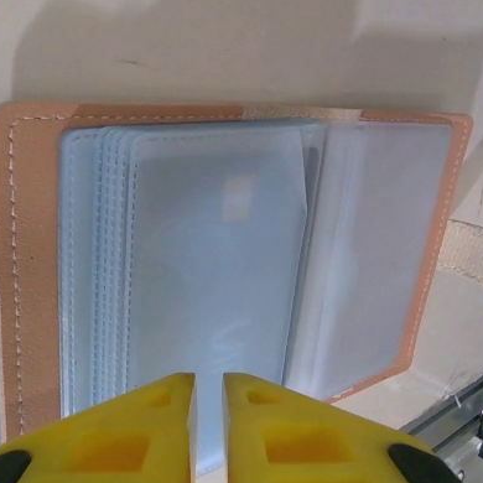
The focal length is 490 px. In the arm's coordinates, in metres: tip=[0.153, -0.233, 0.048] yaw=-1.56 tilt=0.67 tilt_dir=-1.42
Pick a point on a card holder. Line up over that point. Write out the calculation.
Card holder: at (27, 266)
Spot straight below the gripper: (151, 347)
Gap right in the picture ≈ -0.022 m
Gap up in the picture ≈ 0.024 m
Picture right, in the arm's axes = (cos(yaw), sin(yaw)) = (cos(-1.56), sin(-1.56)) = (0.011, -1.000)
Picture up, in the arm's axes = (-sin(yaw), cos(yaw)) = (1.000, 0.011)
Move = gap right × picture right + gap up × picture up = -0.022 × (0.011, -1.000) + 0.024 × (1.000, 0.011) = (0.024, 0.022) m
New position = tip + move = (0.153, -0.233) + (0.024, 0.022) = (0.177, -0.211) m
Length of the move = √(0.024² + 0.022²) = 0.033 m
Lined up already (within 0.02 m)? 0.033 ≥ 0.02, so no
